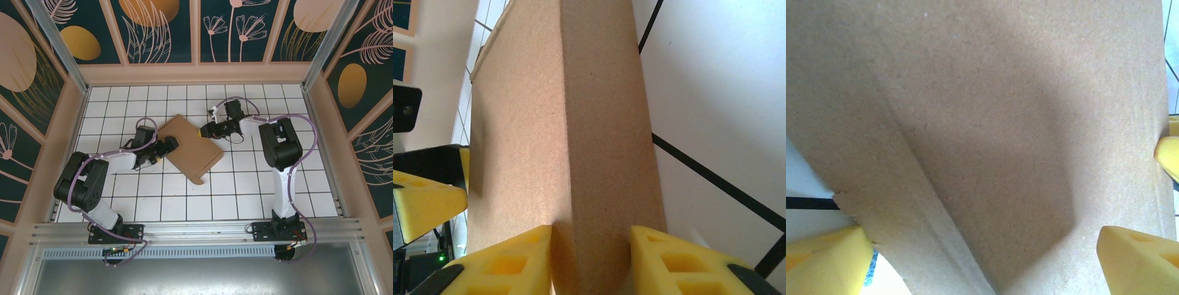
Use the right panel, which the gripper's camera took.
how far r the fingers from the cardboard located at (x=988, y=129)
roughly 1.9 inches
